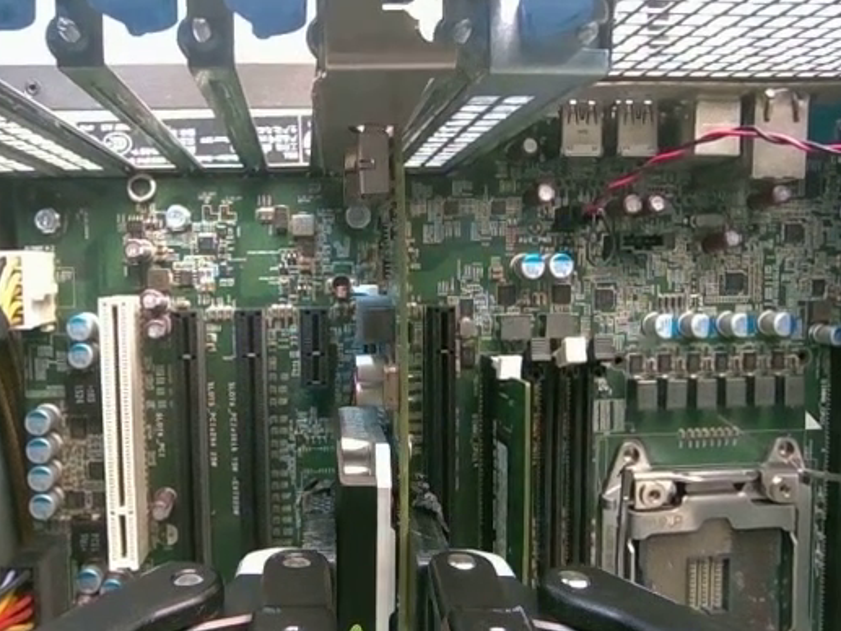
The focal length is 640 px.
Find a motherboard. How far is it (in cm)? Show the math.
Position in the image: (614, 374)
Edge pixels: (24, 337), (830, 402)
Span in pixels = sqrt((830 - 24)^2 + (402 - 337)^2) = 809 px
Real span: about 27.6 cm
Depth = focal length * real span / span in pixels = 640 * 27.6 / 809 = 21.8 cm
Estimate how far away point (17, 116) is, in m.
0.128
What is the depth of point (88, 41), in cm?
9.9
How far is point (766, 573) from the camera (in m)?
0.222
